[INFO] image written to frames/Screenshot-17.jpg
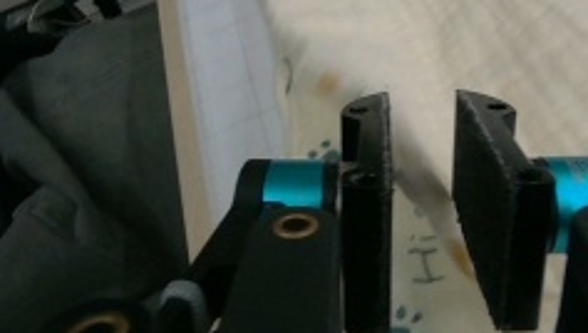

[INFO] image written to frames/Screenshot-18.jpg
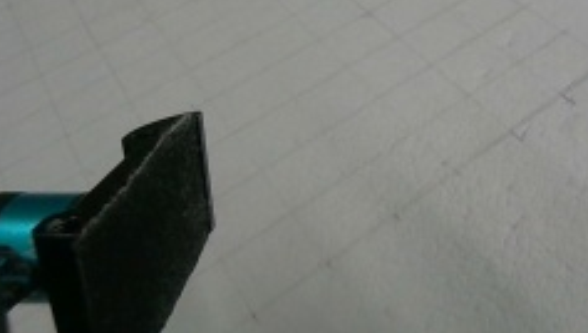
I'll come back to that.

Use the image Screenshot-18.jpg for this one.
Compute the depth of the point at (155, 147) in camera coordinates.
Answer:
Somewhere near 8.7 centimetres.
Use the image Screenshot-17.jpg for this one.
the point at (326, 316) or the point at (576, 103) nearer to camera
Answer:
The point at (326, 316), by the look of it.
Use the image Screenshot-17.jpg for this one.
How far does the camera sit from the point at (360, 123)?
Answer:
Maybe 9.2 centimetres.
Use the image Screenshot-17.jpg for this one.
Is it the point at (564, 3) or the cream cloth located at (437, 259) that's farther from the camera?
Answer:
The point at (564, 3) is the farther one.
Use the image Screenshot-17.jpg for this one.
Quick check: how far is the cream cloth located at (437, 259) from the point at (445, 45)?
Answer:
Just about 8.5 centimetres.
